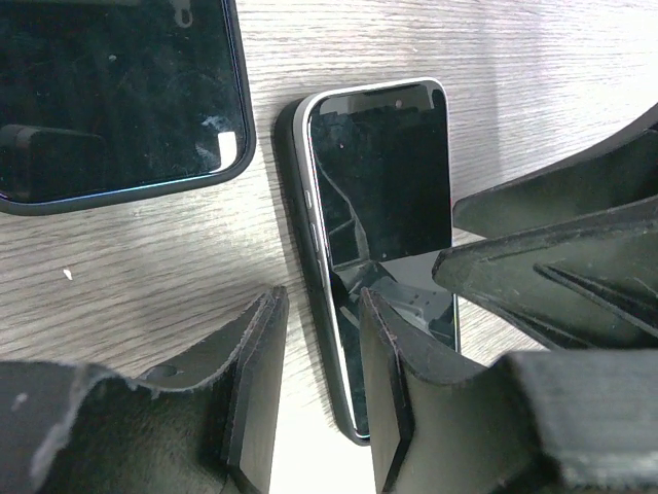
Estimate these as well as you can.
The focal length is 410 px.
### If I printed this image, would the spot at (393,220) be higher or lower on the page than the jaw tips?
higher

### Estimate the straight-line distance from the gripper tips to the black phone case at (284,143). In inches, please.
2.2

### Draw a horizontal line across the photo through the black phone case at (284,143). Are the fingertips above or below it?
below

